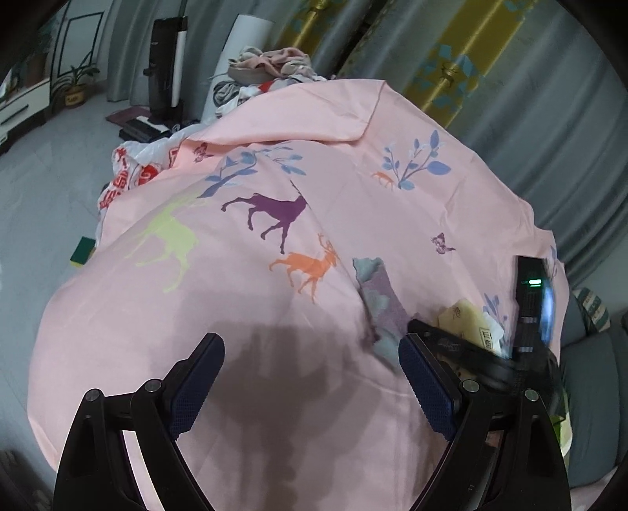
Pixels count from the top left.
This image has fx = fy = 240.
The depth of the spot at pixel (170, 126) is 85.5 centimeters.
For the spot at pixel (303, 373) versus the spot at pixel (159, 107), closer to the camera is the spot at pixel (303, 373).
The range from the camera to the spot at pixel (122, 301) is 14.4 centimeters.
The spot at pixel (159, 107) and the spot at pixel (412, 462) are 138.1 centimeters apart.
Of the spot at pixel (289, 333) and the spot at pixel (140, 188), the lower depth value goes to the spot at pixel (289, 333).
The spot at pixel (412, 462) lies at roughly 16.3 centimeters from the camera.
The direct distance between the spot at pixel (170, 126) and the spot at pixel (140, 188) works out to 76.2 centimeters.
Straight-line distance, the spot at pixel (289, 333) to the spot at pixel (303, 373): 3.6 centimeters.
